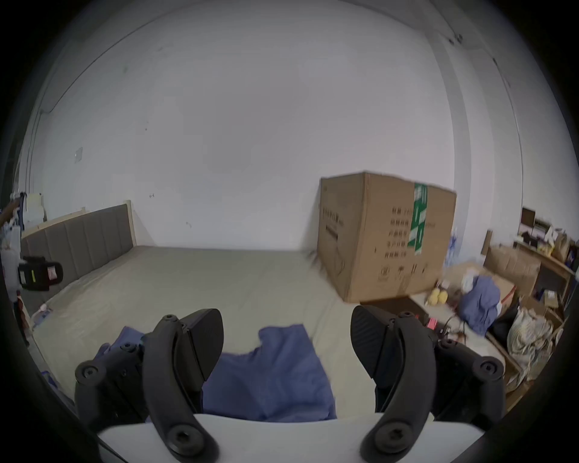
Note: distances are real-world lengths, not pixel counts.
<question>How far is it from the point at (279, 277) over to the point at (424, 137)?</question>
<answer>158.5 cm</answer>
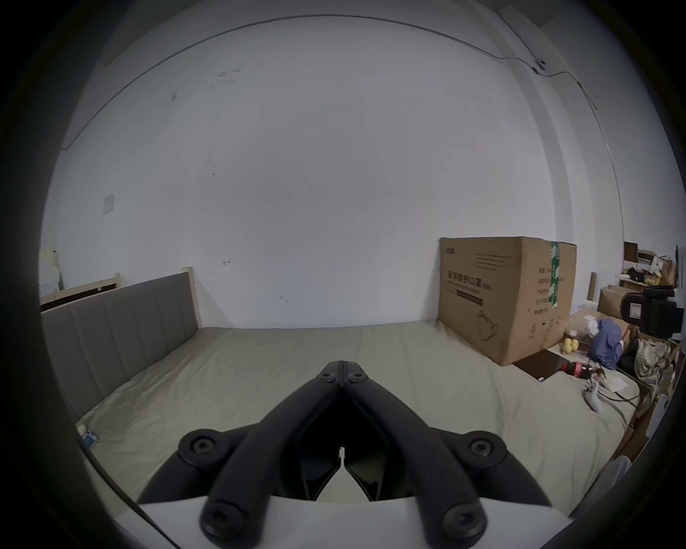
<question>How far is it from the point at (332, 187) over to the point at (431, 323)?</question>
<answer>95.0 cm</answer>
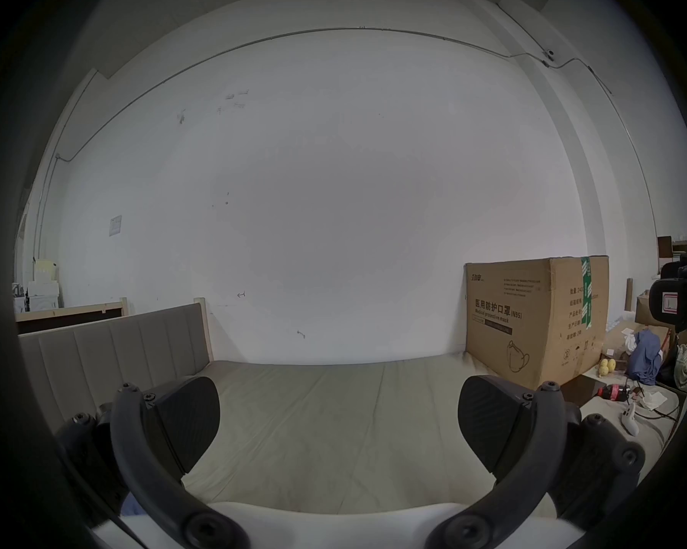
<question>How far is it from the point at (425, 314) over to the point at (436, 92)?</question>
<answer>150.4 cm</answer>
